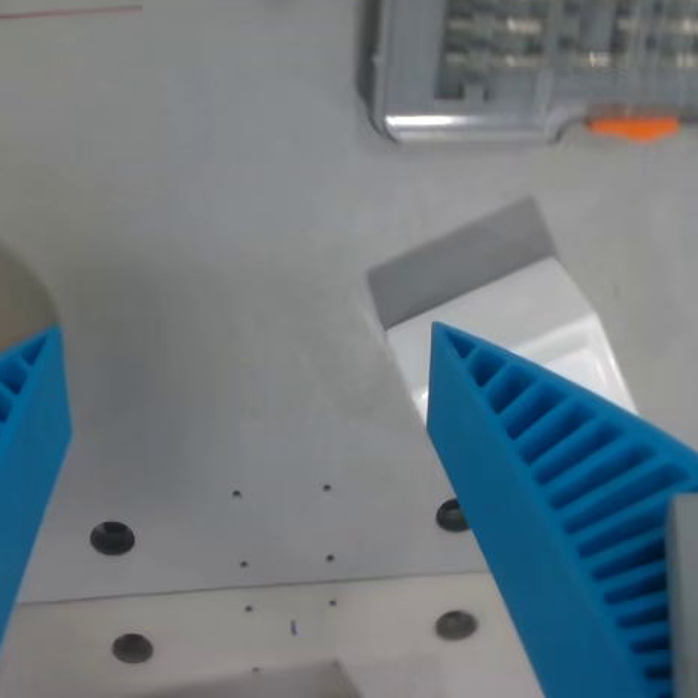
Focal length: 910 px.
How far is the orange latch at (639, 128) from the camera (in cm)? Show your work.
Actual span ~ 2.8 cm
Edge pixels: (587, 128), (679, 128)
Span in pixels = 679 - 587 = 92 px
Distance from the camera = focal length * actual span / span in pixels = 910 * 2.8 / 92 = 27.7 cm
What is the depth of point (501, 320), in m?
0.30
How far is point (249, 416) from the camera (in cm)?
34.9
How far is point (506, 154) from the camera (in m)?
0.30
